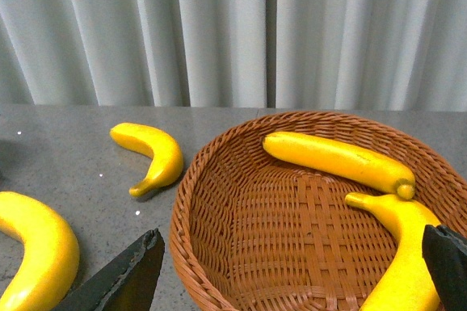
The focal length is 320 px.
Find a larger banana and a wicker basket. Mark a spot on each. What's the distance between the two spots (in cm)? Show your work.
Larger banana: at (352, 162), depth ≈ 36.2 cm
Wicker basket: at (279, 262), depth ≈ 28.1 cm
Offset across the image ≈ 12.4 cm
Depth offset = 36.2 − 28.1 = 8.1 cm
Total distance = √(offset across the image² + depth offset²) = √(12.4² + 8.1²) = 14.8 cm
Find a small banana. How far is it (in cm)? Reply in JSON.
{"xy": [148, 140], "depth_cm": 44.4}
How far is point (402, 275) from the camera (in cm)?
21.9
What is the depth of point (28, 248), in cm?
26.4
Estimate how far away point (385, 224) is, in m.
0.307
